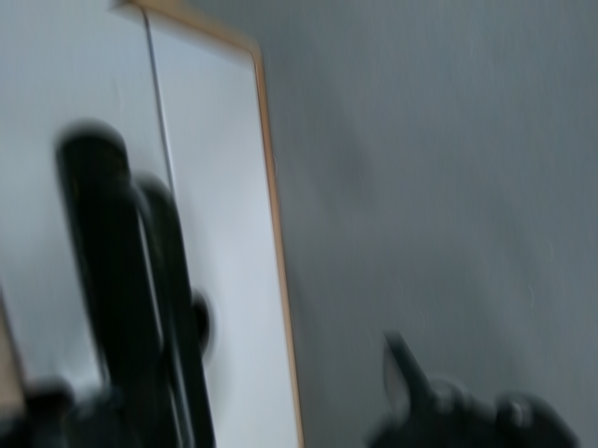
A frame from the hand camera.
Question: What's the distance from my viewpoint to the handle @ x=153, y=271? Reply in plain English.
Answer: 5.3 inches.

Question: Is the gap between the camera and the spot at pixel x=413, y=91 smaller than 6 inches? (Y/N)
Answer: N

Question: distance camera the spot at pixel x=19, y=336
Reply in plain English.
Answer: That's 4.6 inches.

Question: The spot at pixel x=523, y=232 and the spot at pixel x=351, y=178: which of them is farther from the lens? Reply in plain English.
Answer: That's the spot at pixel x=351, y=178.

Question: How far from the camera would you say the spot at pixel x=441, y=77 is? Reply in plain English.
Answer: The spot at pixel x=441, y=77 sits about 9.1 inches away.

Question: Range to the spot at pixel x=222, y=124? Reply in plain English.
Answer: Close to 8.9 inches.

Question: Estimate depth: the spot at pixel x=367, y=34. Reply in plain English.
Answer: 9.5 inches.

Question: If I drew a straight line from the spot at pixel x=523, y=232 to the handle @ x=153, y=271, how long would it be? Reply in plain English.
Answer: That's roughly 8.6 inches.

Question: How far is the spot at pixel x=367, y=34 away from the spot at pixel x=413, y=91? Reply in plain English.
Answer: Just about 2.0 inches.

